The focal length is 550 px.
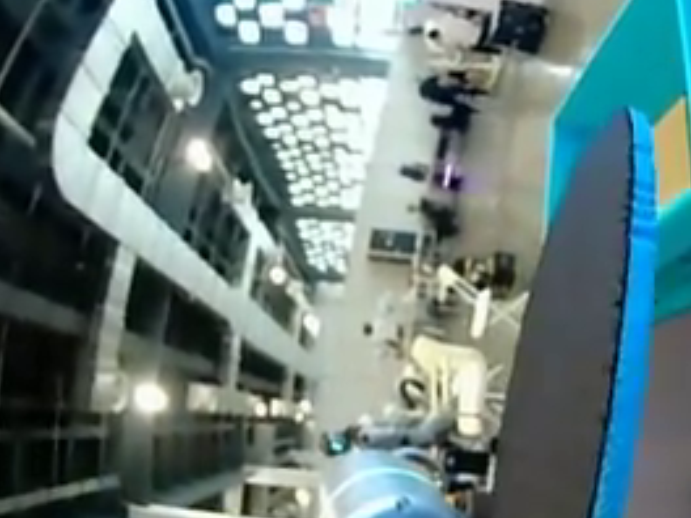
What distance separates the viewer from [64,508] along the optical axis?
4.968m

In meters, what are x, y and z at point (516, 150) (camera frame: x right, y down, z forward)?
(1.617, -1.126, 5.260)

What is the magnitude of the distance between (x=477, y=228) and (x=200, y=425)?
15.537 feet

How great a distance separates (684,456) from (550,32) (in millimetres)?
5394

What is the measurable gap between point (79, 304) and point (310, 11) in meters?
4.276

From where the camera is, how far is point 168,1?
19.180 ft

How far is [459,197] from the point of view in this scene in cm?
698.8

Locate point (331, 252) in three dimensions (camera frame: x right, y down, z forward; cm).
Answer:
(-20.8, -9.9, 793.9)

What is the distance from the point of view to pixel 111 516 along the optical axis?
548.6cm

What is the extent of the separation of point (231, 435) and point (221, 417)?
30.3cm

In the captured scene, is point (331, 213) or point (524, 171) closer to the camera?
point (524, 171)

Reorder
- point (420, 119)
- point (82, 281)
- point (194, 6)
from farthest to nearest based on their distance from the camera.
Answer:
point (420, 119), point (194, 6), point (82, 281)

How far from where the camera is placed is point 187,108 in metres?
7.235

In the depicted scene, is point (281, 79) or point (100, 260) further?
point (281, 79)

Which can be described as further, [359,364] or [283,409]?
[283,409]

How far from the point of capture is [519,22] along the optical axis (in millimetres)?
5486

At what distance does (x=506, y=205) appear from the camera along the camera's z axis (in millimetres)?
5103

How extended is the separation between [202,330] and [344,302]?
2.257 m

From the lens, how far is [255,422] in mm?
7661

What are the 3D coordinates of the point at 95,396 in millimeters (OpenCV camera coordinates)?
(-2904, 1284, 5689)

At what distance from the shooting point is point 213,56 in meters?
7.448

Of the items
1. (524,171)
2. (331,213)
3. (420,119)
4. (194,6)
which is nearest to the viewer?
(524,171)

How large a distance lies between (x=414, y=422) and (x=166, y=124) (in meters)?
5.333
